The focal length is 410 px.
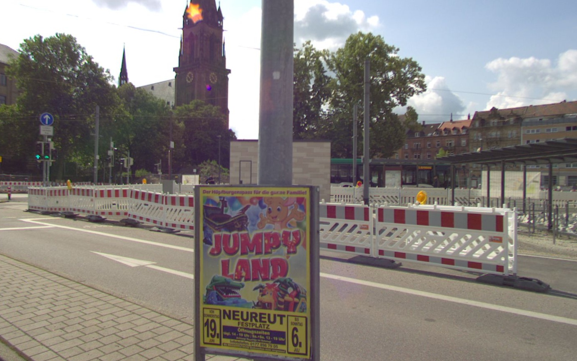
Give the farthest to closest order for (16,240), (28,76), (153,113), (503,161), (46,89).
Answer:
(153,113), (28,76), (46,89), (503,161), (16,240)

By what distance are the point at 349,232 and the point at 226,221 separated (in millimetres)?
4340

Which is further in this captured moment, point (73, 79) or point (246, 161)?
point (73, 79)

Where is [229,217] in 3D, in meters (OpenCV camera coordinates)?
(-2.16, 1.32, 14.99)

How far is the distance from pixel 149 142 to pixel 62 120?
12563mm

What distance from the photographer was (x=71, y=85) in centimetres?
5105

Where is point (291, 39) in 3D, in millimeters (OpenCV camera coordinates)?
(14, -710, 2136)

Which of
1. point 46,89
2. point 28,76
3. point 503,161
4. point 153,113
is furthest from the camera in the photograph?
point 153,113

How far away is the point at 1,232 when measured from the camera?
33.9 feet

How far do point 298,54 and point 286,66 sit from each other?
0.13 metres

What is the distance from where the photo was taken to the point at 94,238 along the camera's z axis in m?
9.81

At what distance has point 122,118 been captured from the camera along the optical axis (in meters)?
56.8

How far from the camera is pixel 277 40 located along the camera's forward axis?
210cm

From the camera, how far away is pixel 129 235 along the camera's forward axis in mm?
10583

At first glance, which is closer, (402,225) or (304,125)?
(402,225)

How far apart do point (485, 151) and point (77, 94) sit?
191ft

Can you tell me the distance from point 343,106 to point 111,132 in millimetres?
33693

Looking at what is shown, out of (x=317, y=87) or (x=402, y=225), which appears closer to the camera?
(x=402, y=225)

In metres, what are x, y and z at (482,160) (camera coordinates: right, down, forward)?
(7.26, -0.76, 16.30)

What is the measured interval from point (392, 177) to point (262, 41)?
30357 mm

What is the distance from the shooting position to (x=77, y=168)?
75599 millimetres

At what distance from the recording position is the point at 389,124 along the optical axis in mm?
53379

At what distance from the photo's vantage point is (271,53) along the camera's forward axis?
219cm
